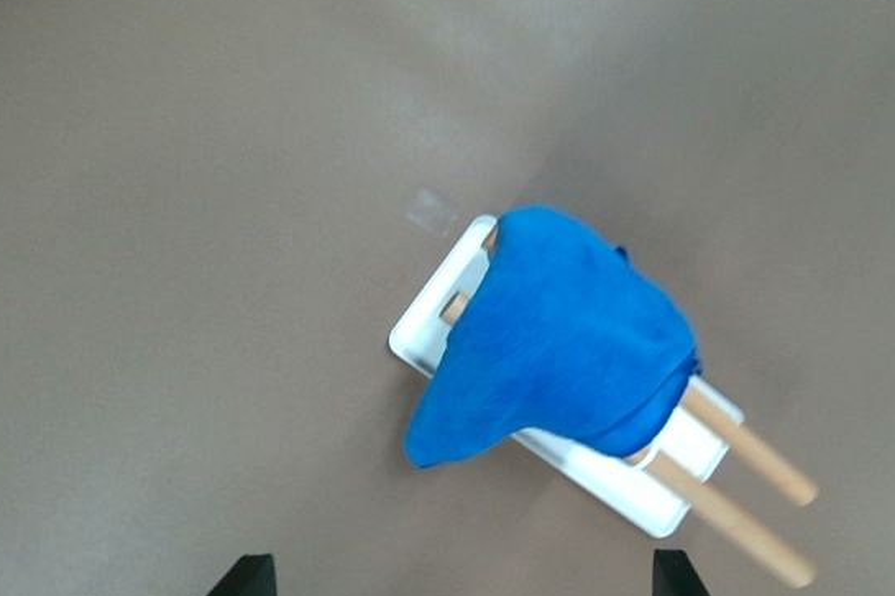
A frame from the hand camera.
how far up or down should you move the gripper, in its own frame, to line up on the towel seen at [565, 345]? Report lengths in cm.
The up/down move of the end effector in its own frame that lines it up with the towel seen at [565, 345] is 4.3 centimeters up.
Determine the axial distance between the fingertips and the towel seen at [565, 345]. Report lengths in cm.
The along-axis distance from the fingertips to the towel works out to 11.6 centimeters.
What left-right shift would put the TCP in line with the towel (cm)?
Seen from the wrist camera, the towel is offset from the fingertips by 3.5 centimeters right.
